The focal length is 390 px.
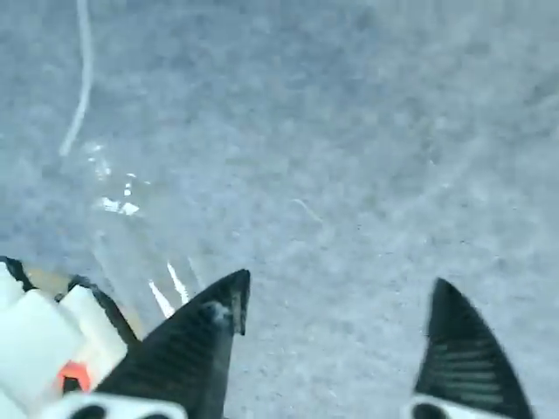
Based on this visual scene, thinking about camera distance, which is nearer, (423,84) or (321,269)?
(423,84)

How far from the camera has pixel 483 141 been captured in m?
0.154

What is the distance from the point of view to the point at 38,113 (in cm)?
18.2

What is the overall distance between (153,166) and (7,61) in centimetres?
7.6

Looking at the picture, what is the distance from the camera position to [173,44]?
0.157 metres

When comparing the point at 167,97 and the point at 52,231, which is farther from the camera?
the point at 52,231

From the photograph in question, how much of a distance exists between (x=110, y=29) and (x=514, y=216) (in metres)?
0.183

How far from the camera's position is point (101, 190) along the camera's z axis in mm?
197

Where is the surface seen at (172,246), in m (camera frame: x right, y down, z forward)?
(-0.061, 0.019, 0.205)

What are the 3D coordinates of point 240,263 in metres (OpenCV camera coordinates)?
(-0.025, 0.028, 0.203)

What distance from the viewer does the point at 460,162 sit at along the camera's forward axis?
160mm

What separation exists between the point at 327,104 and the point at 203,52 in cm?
5.4

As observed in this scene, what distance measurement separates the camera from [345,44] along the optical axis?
147mm

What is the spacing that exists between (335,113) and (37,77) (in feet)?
0.432

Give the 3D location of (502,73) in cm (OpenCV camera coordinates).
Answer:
(7.7, -4.9, 14.3)

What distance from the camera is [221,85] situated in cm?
16.2

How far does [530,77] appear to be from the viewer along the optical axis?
0.465 ft

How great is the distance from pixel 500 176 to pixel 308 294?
10.5 cm

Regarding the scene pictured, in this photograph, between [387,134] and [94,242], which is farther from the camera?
[94,242]

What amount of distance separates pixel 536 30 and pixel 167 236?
0.589ft

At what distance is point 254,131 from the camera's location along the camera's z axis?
0.168m
